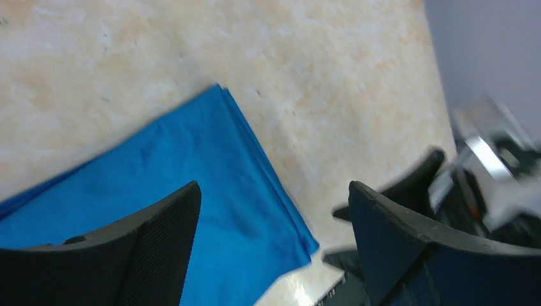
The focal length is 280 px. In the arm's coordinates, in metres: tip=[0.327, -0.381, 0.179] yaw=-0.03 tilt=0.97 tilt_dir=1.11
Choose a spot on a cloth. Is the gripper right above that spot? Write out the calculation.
Cloth: at (198, 146)
Going straight down, the gripper lands at: (194, 168)
Offset right in the image ≈ 0.004 m
Offset up in the image ≈ 0.023 m
Image right, in the arm's axes = (cos(yaw), sin(yaw)) = (cos(-0.03), sin(-0.03)) = (1.000, -0.030)
Image up, in the arm's axes = (-sin(yaw), cos(yaw)) = (0.030, 1.000)
Move = offset right × image right + offset up × image up = 0.004 × (1.000, -0.030) + 0.023 × (0.030, 1.000) = (0.005, 0.023) m
Goal = tip + move = (0.327, -0.381) + (0.005, 0.023) = (0.332, -0.358) m
Distance to move = √(0.005² + 0.023²) = 0.024 m
Lined up (within 0.02 m)? 0.024 ≥ 0.02, so no
